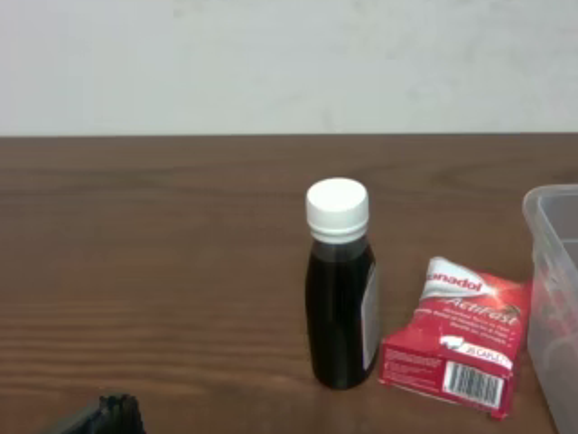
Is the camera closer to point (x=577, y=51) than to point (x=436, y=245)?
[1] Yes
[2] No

[2]

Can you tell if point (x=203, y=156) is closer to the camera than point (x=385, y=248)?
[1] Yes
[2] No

[2]

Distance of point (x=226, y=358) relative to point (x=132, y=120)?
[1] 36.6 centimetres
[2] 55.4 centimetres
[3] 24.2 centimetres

[1]

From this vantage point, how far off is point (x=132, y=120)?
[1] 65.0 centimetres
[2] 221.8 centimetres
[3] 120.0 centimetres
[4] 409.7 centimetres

[1]

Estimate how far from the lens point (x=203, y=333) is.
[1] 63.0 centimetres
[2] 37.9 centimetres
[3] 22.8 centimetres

[2]

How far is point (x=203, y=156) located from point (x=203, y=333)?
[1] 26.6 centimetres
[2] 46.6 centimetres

[1]

